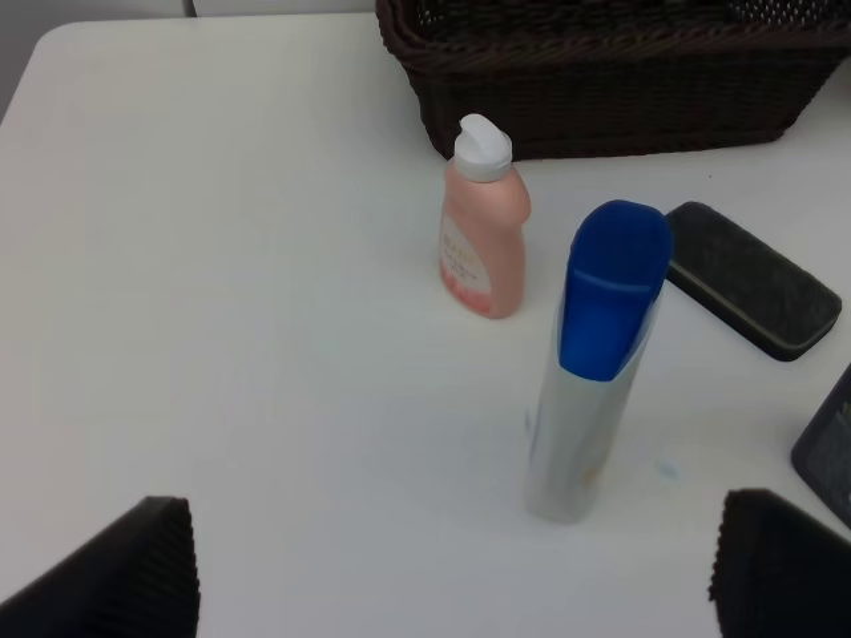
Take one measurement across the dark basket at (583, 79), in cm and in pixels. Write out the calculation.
True span: about 23.4 cm
Opposite edges: (410, 79), (825, 79)
Span in pixels = 825 - 410 = 415 px
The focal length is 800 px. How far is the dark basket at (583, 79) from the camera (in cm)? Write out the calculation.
Distance = focal length * true span / span in pixels = 800 * 23.4 / 415 = 45.1 cm
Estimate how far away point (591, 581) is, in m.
0.353
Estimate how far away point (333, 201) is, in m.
0.483
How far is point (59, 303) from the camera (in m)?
0.439
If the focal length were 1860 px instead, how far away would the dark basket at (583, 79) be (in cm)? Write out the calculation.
Distance = focal length * true span / span in pixels = 1860 * 23.4 / 415 = 104.9 cm
